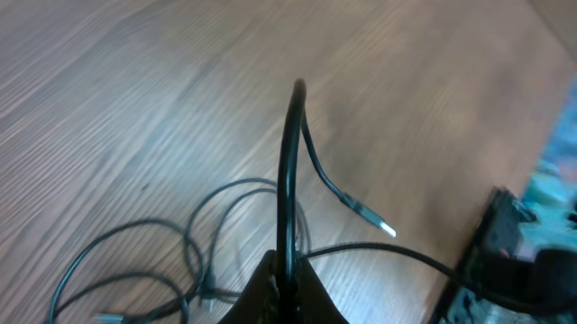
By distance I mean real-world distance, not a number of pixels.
The estimated distance from pixel (509,249) to pixel (420,302) is 0.192 m.
The distance between the lens and pixel (100,209) is 0.319 m.
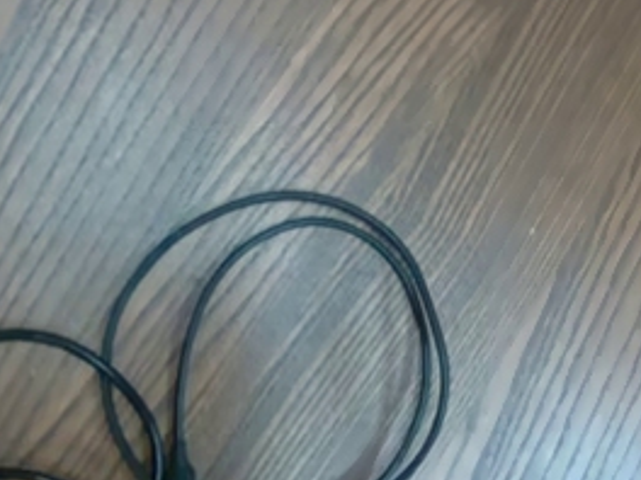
The estimated distance from pixel (518,197) to pixel (205,292) is 0.157 m.
The distance between the lens and pixel (295,42) is 0.366 m.
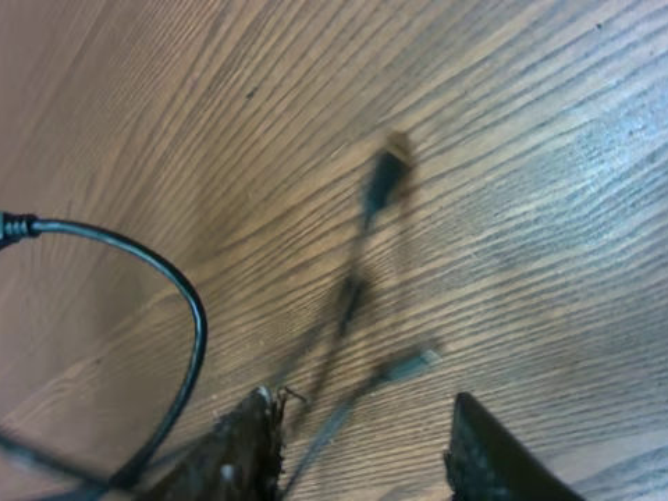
The estimated distance from pixel (11,363) to pixel (539,412) is 0.563 m.
The distance between the lens and pixel (291,343) is 0.261 m.
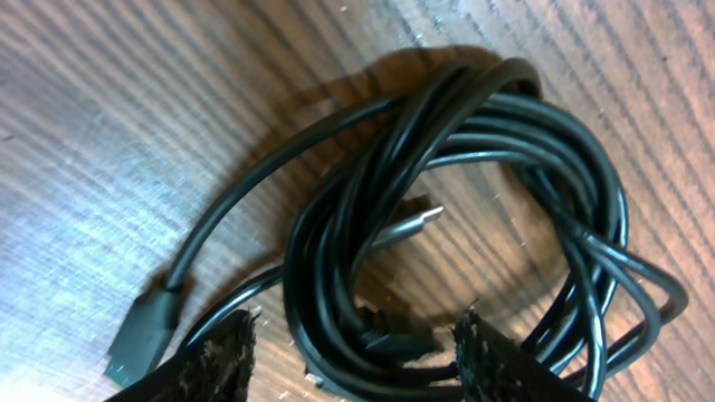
The estimated distance from pixel (206,352) to pixel (504,26) is 0.101 m.
The distance between the lens and pixel (316,25) is 0.085 m.
